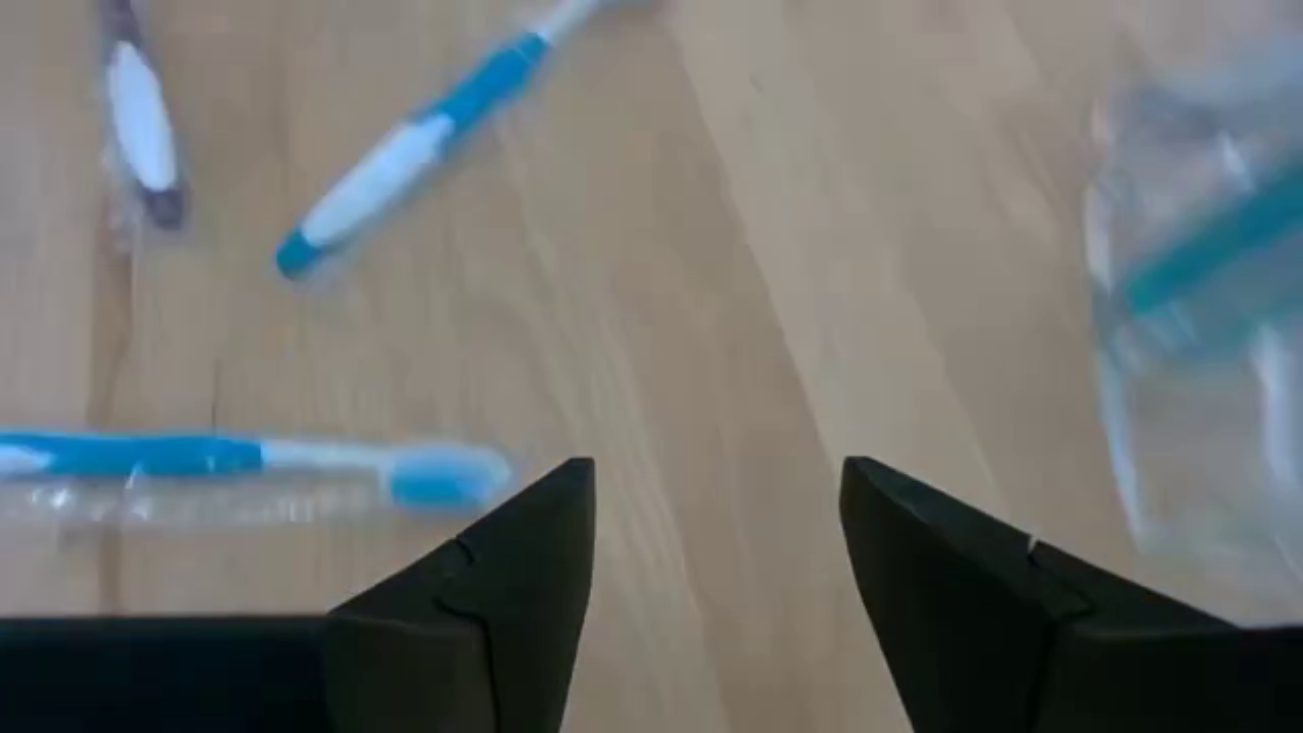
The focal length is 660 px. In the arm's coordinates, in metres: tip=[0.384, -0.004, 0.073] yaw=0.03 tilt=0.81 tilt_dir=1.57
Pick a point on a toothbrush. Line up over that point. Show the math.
Toothbrush: pixel (410, 153)
Going straight down, the gripper lands at: (686, 558)
Offset right in the picture ≈ -0.086 m
Offset up in the picture ≈ 0.121 m
Picture right, in the arm's axes = (cos(yaw), sin(yaw)) = (cos(0.03), sin(0.03)) = (1.000, 0.030)
Picture up, in the arm's axes = (-sin(yaw), cos(yaw)) = (-0.030, 1.000)
Move = offset right * picture right + offset up * picture up = -0.086 * (1.000, 0.030) + 0.121 * (-0.030, 1.000) = (-0.090, 0.118) m
Target = tip + move = (0.384, -0.004) + (-0.090, 0.118) = (0.294, 0.114) m
Length of the move = sqrt((-0.090)^2 + 0.118^2) = 0.148 m
Lined up before the move (within 0.02 m)? 0.148 >= 0.02, so no
